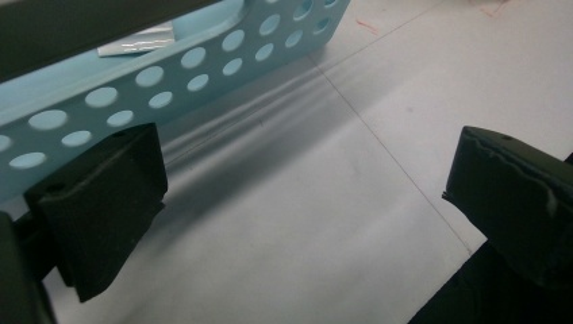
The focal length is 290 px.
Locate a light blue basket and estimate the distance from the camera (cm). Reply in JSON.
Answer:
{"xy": [169, 74], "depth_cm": 9.7}

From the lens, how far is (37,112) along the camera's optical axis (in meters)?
0.08

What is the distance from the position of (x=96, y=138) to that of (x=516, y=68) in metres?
0.22

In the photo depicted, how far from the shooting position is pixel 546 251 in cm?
6.1

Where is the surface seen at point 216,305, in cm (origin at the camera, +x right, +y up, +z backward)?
(-2.6, -5.3, -10.8)

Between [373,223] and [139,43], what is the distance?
0.13m

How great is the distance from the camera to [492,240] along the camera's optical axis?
0.246 ft

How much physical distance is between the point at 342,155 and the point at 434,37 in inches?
3.81

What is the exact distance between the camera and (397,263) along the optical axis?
12.3cm

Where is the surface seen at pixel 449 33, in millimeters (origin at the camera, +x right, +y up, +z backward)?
(95, 76, -170)

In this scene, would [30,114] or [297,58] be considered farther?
[297,58]

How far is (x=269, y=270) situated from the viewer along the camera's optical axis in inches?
4.51

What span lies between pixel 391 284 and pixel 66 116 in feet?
0.42

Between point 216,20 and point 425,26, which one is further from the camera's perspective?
point 425,26

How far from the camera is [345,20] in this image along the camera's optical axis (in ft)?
0.53

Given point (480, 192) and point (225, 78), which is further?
point (225, 78)

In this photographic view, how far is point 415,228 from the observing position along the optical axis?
0.13m

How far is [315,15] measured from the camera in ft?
0.39
